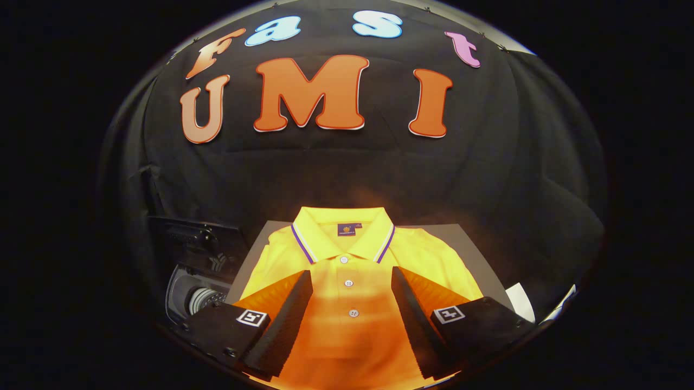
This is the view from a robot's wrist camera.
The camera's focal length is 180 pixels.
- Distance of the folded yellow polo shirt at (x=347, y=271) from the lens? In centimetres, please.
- 19.5 cm
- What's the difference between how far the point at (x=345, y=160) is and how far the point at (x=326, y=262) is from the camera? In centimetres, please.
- 37.7 cm
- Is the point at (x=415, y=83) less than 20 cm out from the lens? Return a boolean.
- false
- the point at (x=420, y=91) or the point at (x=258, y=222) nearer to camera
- the point at (x=420, y=91)
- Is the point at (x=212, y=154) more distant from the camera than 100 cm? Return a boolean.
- false
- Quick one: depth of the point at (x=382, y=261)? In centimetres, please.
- 20.9 cm
